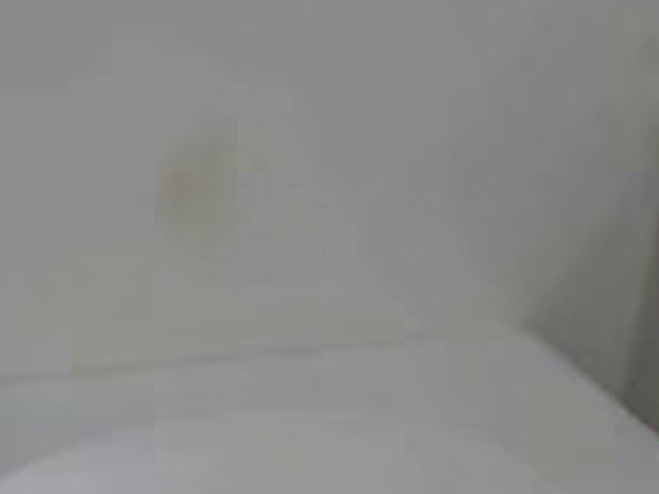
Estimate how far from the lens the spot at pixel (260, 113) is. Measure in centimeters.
65.2

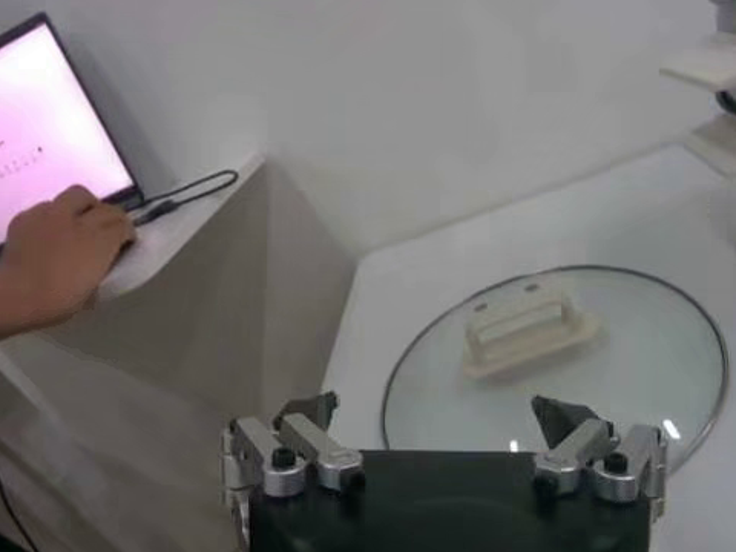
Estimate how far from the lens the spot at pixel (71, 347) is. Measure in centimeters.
93.2

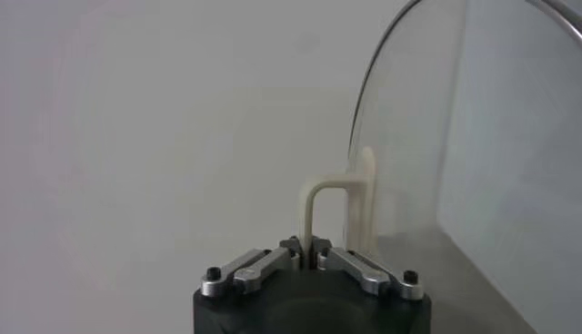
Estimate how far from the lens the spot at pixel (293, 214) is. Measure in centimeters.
58.3

